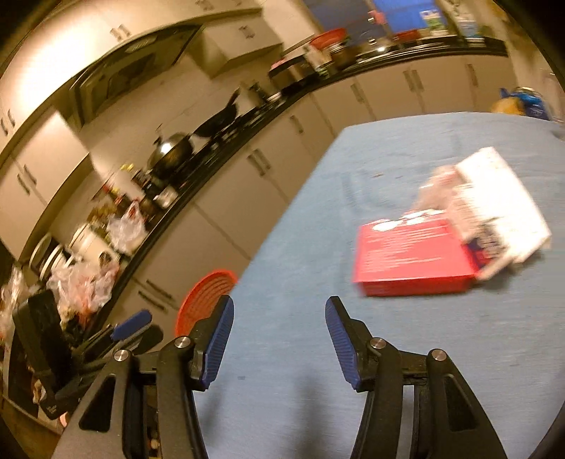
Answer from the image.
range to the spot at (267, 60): 156 cm
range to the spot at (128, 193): 104 cm
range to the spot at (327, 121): 137 cm
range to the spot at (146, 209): 93 cm
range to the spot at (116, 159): 95 cm
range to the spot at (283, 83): 125 cm
